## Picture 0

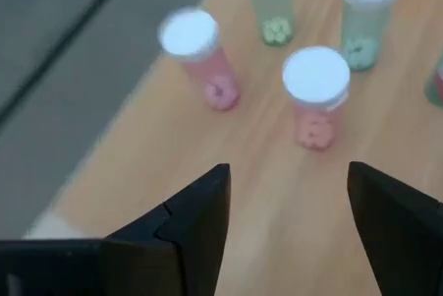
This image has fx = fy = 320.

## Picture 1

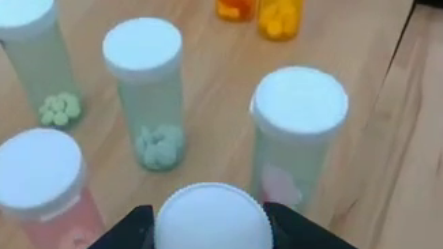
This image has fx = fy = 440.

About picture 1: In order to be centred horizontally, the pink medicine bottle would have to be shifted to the right.
